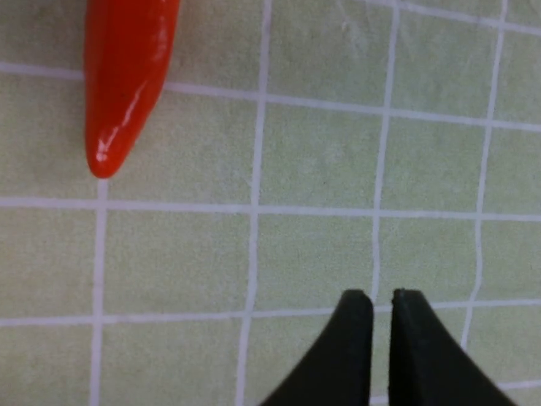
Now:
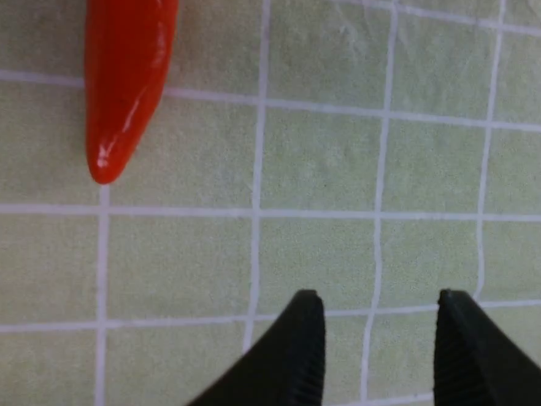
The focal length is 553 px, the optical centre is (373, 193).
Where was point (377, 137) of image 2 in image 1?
[377, 135]
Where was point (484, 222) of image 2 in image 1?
[483, 221]
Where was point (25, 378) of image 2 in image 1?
[20, 373]
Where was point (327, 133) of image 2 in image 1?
[327, 130]
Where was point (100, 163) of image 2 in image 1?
[99, 157]
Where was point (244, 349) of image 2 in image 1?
[243, 345]
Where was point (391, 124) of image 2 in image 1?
[391, 122]
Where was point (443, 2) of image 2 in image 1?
out of view
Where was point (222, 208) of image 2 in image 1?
[220, 204]
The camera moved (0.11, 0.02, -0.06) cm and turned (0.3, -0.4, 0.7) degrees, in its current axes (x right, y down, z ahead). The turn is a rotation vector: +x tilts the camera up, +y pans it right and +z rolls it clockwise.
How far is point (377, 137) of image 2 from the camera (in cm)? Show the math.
Match in image 1: (377, 135)
Lens distortion: small
Corrected for the turn = (377, 135) rotated by (-0.3, 0.4, -0.7) degrees = (380, 138)
Disparity in x = 380 - 377 = 3 px, too small to triangulate
Estimated depth ≈ 21.0 cm
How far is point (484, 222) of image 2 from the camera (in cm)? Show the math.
Match in image 1: (483, 221)
Lens distortion: small
Corrected for the turn = (483, 221) rotated by (-0.3, 0.4, -0.7) degrees = (487, 223)
Disparity in x = 487 - 484 = 3 px, too small to triangulate
Estimated depth ≈ 23.4 cm
